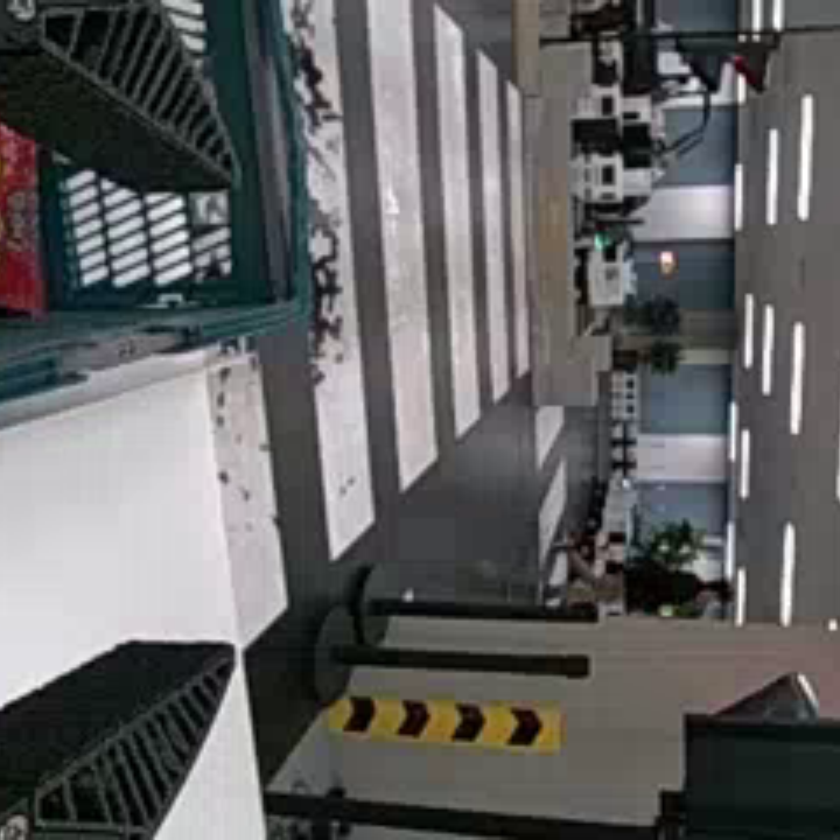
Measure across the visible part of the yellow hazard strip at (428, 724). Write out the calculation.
Physical size ≈ 76.9 cm
Endpoints: (330, 720), (560, 730)
Apparent size = √((560 - 330)² + (730 - 720)²) = 230 px
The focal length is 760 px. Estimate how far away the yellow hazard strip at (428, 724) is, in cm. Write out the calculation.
Distance from the camera = focal length · physical size / apparent size = 760 · 76.9 / 230 = 254.1 cm
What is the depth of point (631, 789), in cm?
241.5
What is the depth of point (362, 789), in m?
2.594
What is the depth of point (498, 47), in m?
5.045
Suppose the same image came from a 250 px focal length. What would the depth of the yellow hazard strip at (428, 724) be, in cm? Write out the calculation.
Distance from the camera = focal length · physical size / apparent size = 250 · 76.9 / 230 = 83.6 cm
